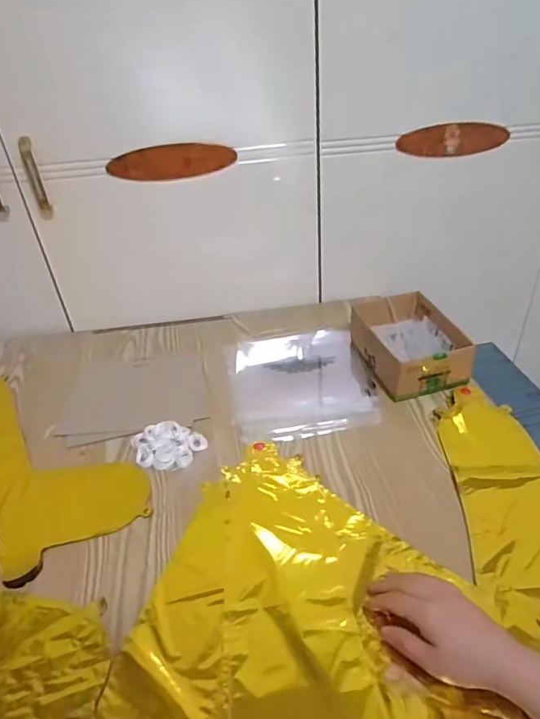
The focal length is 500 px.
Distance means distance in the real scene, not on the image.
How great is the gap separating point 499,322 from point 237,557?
0.941m

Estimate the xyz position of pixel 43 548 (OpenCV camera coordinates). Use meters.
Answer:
(-0.246, 0.207, 0.548)

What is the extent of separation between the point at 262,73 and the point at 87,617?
0.751 meters

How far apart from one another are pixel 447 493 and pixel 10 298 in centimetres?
74.9

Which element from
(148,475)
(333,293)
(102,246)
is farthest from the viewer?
(333,293)

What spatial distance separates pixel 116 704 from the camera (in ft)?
1.371

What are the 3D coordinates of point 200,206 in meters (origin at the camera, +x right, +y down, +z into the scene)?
(-0.115, -0.259, 0.875)

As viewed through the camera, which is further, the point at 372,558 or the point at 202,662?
the point at 372,558

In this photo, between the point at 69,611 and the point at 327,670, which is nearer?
the point at 327,670

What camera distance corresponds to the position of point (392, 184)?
0.882 m

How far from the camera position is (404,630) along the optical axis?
0.422 metres

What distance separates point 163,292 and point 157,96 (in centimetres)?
31.0

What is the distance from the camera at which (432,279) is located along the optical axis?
47.79 inches

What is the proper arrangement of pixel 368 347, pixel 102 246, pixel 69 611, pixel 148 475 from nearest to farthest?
pixel 69 611 → pixel 148 475 → pixel 368 347 → pixel 102 246

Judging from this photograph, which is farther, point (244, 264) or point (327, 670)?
point (244, 264)

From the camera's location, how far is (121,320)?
3.057ft

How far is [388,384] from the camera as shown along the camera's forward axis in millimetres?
727

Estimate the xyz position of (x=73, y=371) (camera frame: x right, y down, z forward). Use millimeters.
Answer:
(-310, 22, 814)

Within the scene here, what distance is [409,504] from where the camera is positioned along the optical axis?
0.569 meters

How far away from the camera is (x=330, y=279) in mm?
961

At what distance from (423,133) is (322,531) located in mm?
657

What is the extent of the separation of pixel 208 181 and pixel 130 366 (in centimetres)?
33.1

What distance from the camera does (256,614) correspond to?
46.9 cm
